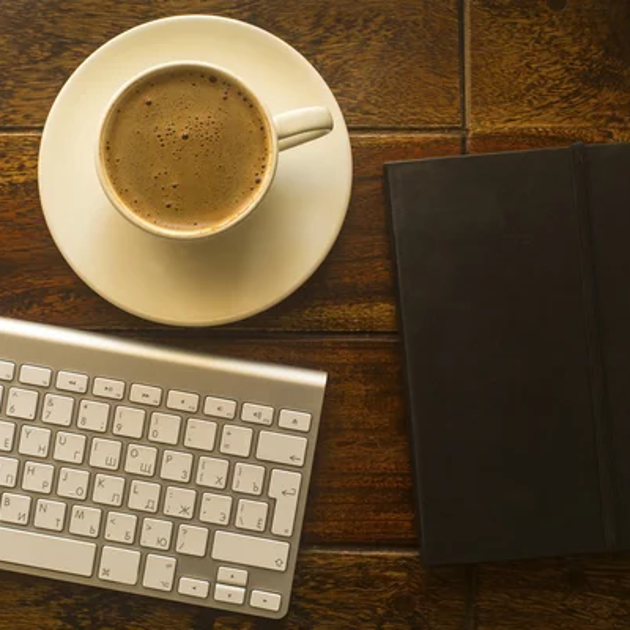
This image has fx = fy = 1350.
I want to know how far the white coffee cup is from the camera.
26 in
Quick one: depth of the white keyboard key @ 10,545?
28 in
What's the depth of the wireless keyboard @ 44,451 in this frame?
28 in
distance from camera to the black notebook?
28 in
